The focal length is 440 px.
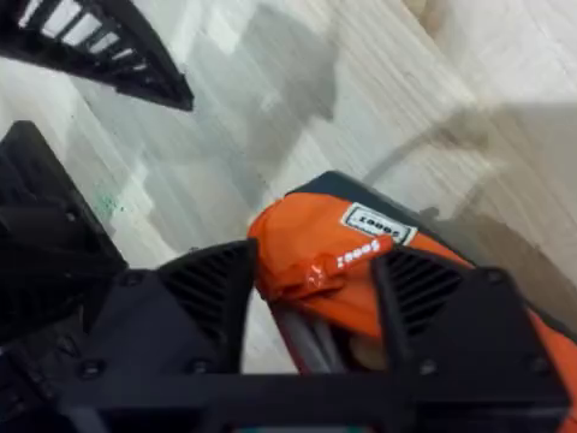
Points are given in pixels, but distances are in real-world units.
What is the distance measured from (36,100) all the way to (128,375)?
0.354 meters

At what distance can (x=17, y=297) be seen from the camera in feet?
0.660

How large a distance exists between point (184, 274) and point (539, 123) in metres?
0.198

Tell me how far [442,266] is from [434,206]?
0.113 meters

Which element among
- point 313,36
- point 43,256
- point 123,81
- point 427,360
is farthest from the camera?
point 313,36

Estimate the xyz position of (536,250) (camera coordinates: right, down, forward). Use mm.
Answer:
(139, 19, 240)

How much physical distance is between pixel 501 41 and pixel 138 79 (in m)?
0.188

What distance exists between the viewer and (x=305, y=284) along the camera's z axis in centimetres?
19.6

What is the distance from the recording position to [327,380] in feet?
0.345

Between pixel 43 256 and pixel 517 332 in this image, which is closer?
pixel 517 332

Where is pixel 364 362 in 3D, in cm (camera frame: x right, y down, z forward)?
(3.6, 6.8, 20.6)

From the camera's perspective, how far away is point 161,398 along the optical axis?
104 millimetres

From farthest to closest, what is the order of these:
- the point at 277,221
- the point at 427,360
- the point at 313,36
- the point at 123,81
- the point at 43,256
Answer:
the point at 313,36 → the point at 277,221 → the point at 43,256 → the point at 123,81 → the point at 427,360

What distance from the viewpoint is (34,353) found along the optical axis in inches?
73.36

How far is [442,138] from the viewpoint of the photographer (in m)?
0.251

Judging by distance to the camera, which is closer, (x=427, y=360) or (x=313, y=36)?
(x=427, y=360)

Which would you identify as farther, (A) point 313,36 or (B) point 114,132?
(B) point 114,132

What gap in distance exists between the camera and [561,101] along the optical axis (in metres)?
0.222

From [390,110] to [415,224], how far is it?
70mm

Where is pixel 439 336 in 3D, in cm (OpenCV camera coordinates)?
(4.1, 3.2, 11.7)

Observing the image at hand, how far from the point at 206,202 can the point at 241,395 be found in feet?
0.781

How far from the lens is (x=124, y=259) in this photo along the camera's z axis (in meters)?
0.375

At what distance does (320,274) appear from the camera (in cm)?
20.3
